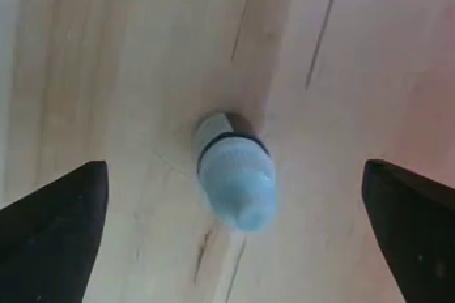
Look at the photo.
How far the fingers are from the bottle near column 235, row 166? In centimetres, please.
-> 1.6 centimetres
